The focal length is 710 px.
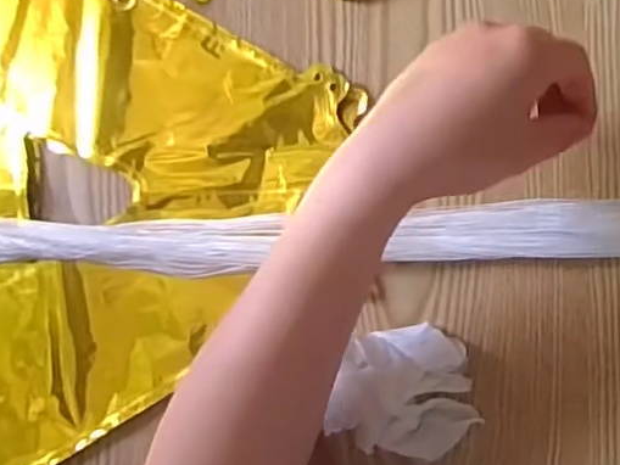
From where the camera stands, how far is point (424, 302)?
391 millimetres

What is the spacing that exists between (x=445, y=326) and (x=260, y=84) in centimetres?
17.2

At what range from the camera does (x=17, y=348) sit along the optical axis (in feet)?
1.540

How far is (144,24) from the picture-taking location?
45.1 cm

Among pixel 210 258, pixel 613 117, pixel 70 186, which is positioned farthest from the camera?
pixel 70 186

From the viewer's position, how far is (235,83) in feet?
1.415

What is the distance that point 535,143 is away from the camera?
30.4cm

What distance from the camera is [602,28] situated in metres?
0.377

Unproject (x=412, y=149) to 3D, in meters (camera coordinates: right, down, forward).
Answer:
(0.041, -0.032, 0.281)

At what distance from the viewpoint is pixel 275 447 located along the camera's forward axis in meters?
0.339

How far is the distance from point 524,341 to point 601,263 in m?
0.060

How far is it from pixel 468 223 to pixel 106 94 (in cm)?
22.4

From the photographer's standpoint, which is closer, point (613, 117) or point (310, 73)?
point (613, 117)

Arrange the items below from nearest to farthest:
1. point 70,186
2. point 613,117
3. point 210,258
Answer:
point 613,117 < point 210,258 < point 70,186

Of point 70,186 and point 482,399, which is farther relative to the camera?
point 70,186

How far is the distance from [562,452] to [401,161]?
0.194 metres

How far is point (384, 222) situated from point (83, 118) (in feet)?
0.770

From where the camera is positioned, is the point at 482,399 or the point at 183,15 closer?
the point at 482,399

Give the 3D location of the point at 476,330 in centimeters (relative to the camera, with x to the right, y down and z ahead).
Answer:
(9.2, 5.4, 38.0)

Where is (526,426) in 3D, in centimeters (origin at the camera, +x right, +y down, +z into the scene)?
(11.8, 10.5, 36.6)

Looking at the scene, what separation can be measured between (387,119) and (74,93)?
0.246 metres

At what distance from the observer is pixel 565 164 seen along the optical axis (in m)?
0.375

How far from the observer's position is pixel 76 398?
17.66 inches
